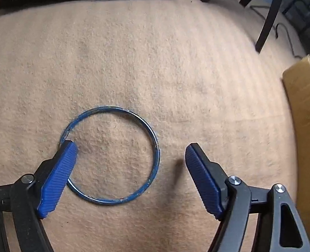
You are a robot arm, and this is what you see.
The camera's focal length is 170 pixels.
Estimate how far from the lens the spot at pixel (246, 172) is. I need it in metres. 0.151 m.
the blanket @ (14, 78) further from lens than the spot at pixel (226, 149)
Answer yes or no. No.
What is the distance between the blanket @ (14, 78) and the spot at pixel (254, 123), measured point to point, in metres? 0.233 m.
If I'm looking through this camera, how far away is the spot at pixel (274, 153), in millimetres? 171 mm.
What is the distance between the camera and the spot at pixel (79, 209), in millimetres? 101 mm.
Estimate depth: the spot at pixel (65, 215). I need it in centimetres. 9.6 cm.
